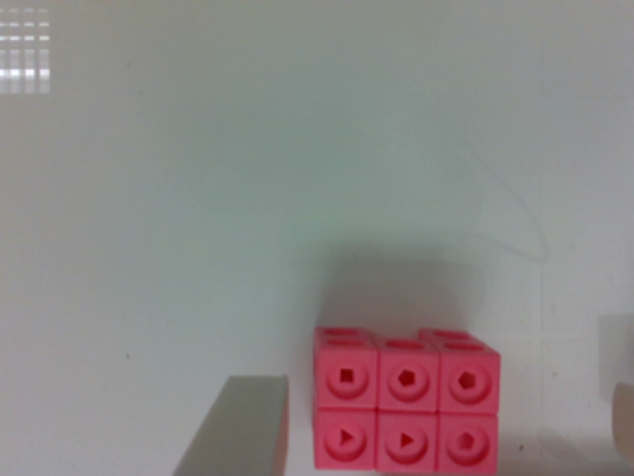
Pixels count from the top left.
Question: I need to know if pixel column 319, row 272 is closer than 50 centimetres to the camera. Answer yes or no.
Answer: Yes.

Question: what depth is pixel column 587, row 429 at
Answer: 22.4 centimetres or so.

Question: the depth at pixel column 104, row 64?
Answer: Somewhere near 21.8 centimetres.

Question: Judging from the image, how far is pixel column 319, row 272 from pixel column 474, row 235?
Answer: roughly 5.8 centimetres

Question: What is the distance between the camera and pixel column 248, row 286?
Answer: Pixel column 248, row 286 sits about 22.0 centimetres away.

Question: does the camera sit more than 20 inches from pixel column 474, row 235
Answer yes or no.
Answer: No.

